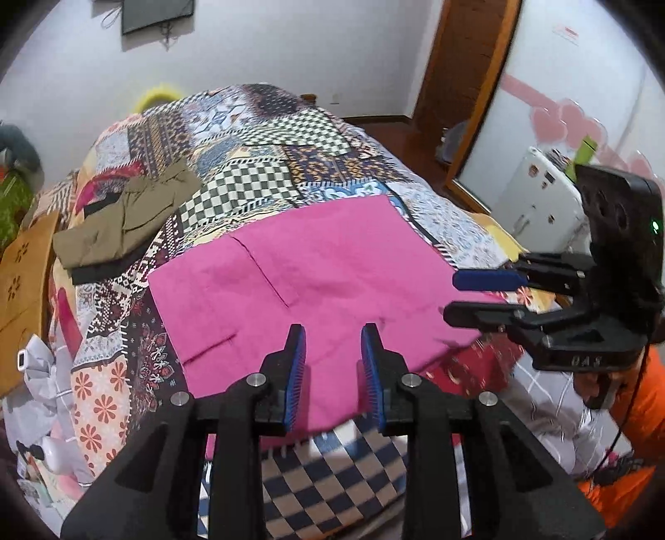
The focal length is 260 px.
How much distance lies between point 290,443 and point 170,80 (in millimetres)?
1626

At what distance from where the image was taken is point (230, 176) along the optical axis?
36.9cm

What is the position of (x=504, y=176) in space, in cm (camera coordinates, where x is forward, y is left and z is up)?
(108.7, -91.3, 48.9)

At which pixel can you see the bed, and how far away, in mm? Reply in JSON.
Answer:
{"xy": [291, 136], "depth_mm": 505}

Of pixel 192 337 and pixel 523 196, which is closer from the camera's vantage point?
pixel 192 337

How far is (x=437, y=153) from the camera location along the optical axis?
1659 millimetres

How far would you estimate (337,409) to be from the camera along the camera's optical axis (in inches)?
5.89

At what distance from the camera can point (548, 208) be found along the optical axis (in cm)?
66.5

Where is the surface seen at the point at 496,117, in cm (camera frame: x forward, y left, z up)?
(96.8, -85.2, 78.8)

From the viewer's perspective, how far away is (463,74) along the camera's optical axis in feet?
4.555

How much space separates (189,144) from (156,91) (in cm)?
92.4

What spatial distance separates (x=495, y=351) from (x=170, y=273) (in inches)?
12.88

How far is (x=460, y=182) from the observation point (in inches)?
53.81

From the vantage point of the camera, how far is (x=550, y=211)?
0.659m

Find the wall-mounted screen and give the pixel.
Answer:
[158,14]

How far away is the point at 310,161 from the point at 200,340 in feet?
1.352

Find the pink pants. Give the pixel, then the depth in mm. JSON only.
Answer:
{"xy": [316, 281], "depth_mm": 231}

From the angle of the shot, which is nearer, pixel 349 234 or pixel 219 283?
pixel 219 283

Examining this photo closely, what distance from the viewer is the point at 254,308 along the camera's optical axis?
0.203 metres

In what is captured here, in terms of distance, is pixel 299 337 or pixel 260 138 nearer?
pixel 299 337

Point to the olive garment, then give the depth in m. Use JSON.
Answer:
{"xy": [124, 216], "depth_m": 0.364}
